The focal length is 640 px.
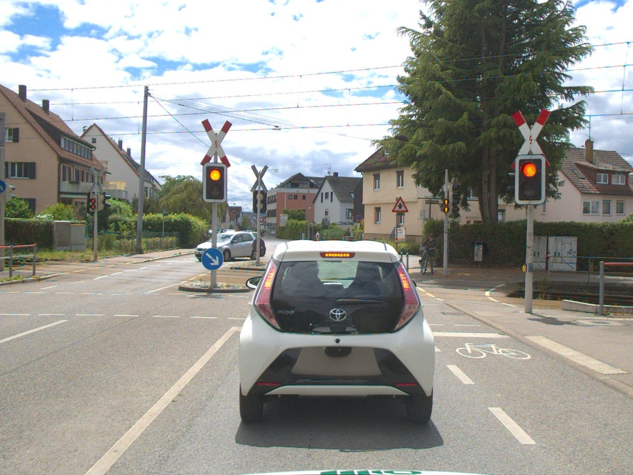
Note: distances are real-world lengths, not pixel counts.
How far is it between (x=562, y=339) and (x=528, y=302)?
305 inches

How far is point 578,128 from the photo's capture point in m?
26.4

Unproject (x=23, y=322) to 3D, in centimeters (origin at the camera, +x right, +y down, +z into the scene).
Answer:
(-502, 139, 1115)

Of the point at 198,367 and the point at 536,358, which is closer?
the point at 198,367

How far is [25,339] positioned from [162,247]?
126 feet

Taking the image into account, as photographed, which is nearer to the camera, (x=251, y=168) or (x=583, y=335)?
(x=583, y=335)

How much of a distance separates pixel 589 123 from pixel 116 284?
18809mm

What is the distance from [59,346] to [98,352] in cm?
71

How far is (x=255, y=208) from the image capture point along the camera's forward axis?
30202 mm

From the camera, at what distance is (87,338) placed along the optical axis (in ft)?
31.1

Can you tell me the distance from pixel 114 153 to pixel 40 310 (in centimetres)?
7168

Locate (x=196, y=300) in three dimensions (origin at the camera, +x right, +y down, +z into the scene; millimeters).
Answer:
(-2747, 1378, 14713)

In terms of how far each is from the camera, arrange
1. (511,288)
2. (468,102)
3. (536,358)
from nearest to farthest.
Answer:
(536,358), (511,288), (468,102)

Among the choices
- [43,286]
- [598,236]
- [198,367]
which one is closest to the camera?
[198,367]

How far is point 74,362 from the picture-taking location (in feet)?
25.3

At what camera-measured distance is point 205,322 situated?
11.4 m

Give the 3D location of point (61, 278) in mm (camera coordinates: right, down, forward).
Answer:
(-8483, 1315, 21618)

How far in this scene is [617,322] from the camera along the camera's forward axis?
39.2 ft

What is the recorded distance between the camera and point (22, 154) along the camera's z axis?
53945 mm

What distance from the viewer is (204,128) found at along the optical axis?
16.9 metres

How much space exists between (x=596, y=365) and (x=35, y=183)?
53.9 meters

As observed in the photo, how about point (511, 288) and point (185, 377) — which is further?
point (511, 288)

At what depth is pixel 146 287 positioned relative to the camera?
1865 centimetres
